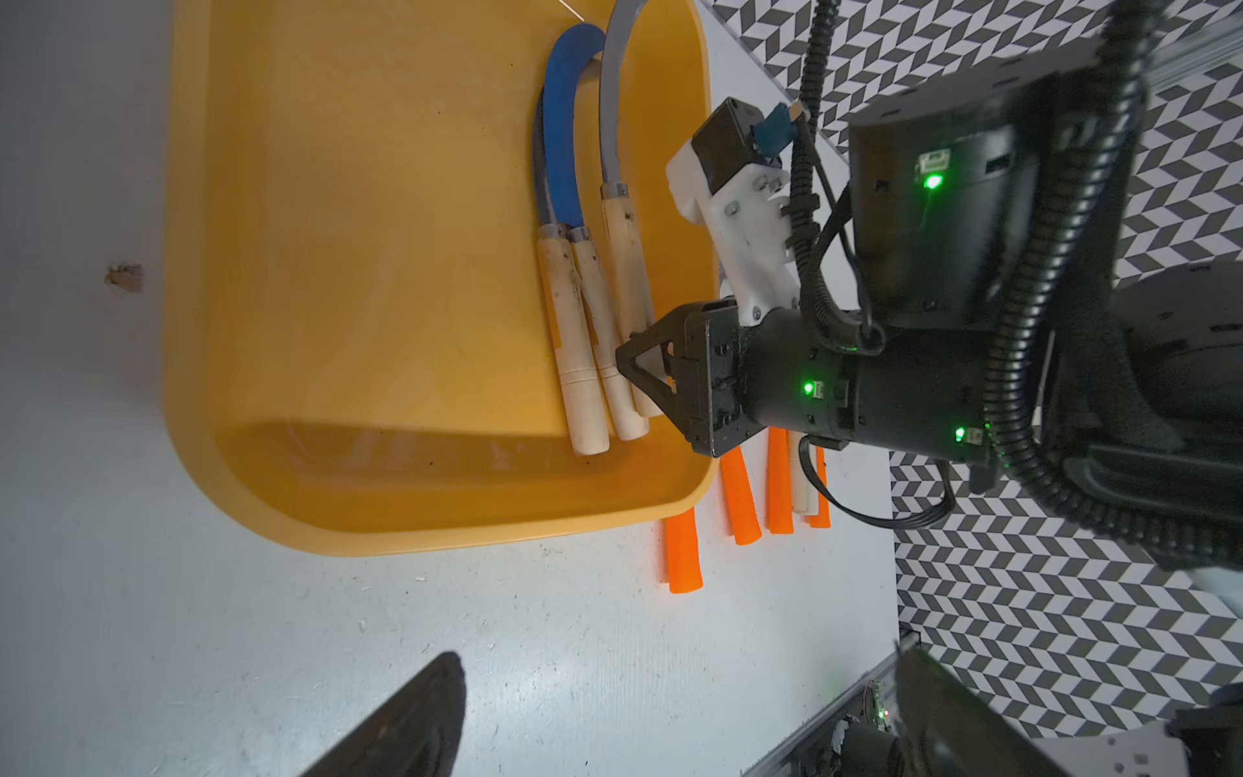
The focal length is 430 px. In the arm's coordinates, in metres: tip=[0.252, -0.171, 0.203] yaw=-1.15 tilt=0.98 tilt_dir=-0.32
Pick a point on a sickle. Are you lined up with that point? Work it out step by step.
Sickle: at (627, 248)
Going straight down, the gripper lands at: (392, 565)
Gap right in the picture ≈ 0.103 m
Gap up in the picture ≈ 0.179 m
Picture right, in the arm's axes = (cos(yaw), sin(yaw)) = (cos(-1.15), sin(-1.15)) = (0.408, -0.913)
Picture up, in the arm's axes = (-sin(yaw), cos(yaw)) = (0.913, 0.408)
Move = gap right · picture right + gap up · picture up = 0.103 · (0.408, -0.913) + 0.179 · (0.913, 0.408) = (0.205, -0.021) m
Goal = tip + move = (0.252, -0.171) + (0.205, -0.021) = (0.457, -0.192) m
Length of the move = √(0.205² + (-0.021)²) = 0.206 m
Lined up (within 0.02 m)? 0.206 ≥ 0.02, so no
